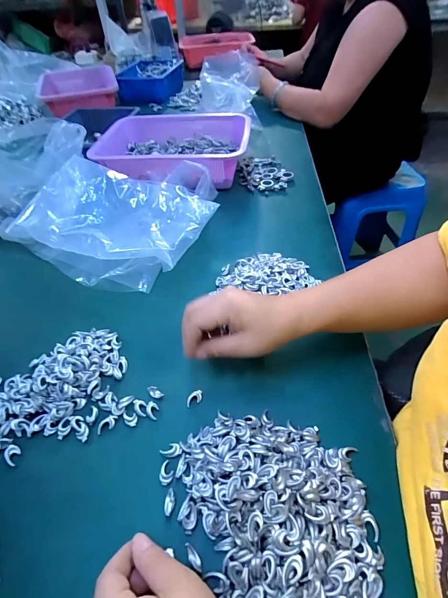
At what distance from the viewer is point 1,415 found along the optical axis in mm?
326

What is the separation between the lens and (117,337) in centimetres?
39.6

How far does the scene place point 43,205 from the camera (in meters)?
0.55

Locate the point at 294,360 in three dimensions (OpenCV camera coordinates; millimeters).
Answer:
(81, 70, 363)

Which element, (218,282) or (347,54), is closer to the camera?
(218,282)

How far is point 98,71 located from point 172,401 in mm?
1134

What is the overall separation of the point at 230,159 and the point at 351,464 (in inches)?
19.55

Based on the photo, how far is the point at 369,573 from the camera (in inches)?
9.07

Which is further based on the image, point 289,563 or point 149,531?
point 149,531

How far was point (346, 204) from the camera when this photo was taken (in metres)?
1.08

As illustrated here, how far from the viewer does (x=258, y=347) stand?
302mm

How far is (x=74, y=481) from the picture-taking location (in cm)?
29.4

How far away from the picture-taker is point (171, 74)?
106.6 centimetres

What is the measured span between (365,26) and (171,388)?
0.86 m

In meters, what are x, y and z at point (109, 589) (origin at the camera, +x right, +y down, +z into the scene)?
(-0.072, 0.182, 0.200)

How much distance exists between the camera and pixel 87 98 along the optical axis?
0.91 m

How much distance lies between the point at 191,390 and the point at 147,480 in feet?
0.30

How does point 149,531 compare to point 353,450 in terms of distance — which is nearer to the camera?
point 149,531

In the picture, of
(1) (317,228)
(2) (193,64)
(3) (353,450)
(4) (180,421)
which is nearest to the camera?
(3) (353,450)

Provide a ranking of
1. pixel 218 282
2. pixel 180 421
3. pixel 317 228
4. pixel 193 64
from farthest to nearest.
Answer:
pixel 193 64 → pixel 317 228 → pixel 218 282 → pixel 180 421

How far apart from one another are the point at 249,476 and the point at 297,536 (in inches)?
2.04

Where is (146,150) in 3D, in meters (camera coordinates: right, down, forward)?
(-0.173, -0.331, 0.708)

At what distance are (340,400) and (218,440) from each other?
0.438 feet
